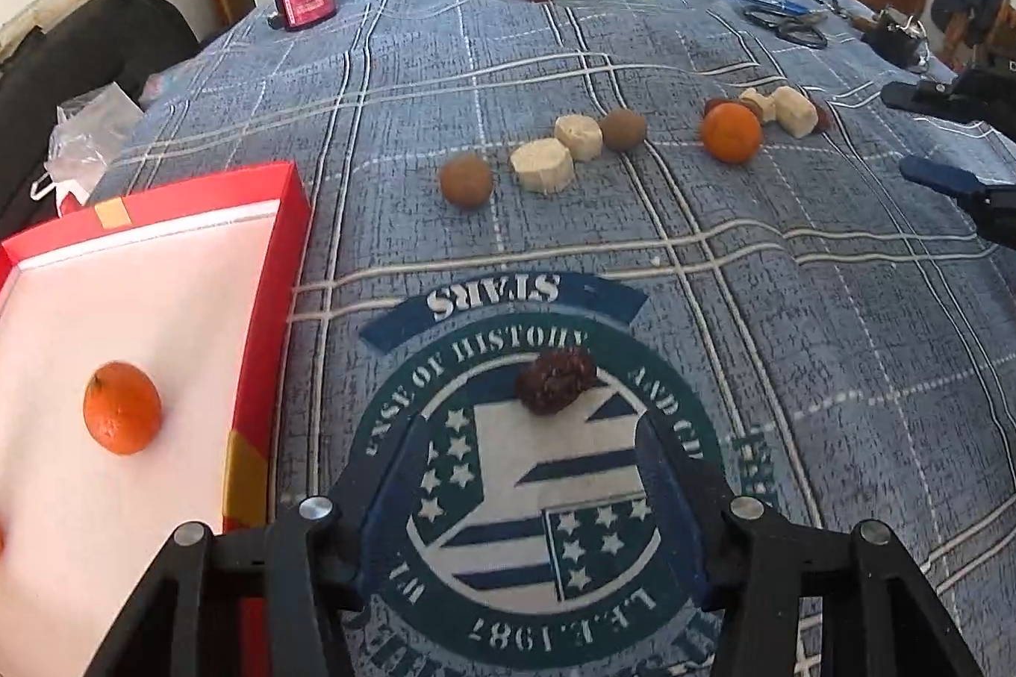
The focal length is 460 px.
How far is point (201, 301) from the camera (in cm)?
16.1
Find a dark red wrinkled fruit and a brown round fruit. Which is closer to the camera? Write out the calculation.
Dark red wrinkled fruit: at (556, 382), depth: about 14.4 cm
Brown round fruit: at (466, 179), depth: about 18.6 cm
Compare the depths: 14.4 < 18.6
Closer: dark red wrinkled fruit
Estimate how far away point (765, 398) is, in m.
0.145
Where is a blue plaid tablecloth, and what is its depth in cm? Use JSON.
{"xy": [799, 317], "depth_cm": 16.1}
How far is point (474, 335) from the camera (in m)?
0.161
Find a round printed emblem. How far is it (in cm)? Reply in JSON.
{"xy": [537, 496], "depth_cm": 12.9}
